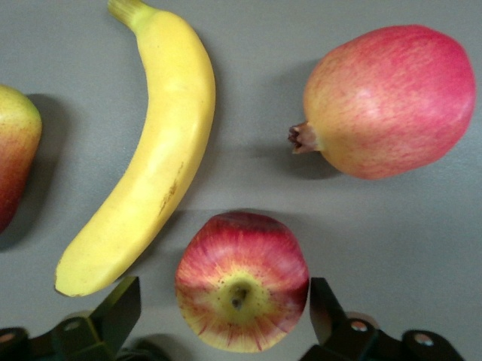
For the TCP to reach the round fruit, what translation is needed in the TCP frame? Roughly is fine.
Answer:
Right by 7 cm, then up by 10 cm, then back by 4 cm
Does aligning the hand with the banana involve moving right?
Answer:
No
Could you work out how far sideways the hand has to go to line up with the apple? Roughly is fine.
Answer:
Right by 1 cm
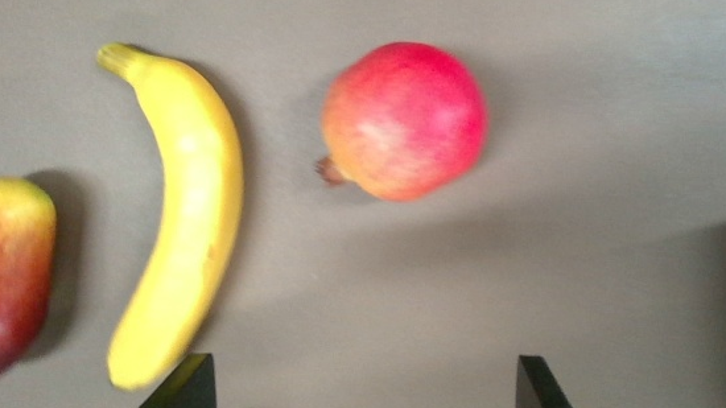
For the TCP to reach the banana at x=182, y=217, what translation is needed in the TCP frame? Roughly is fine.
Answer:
Left by 10 cm, then up by 4 cm, then forward by 10 cm
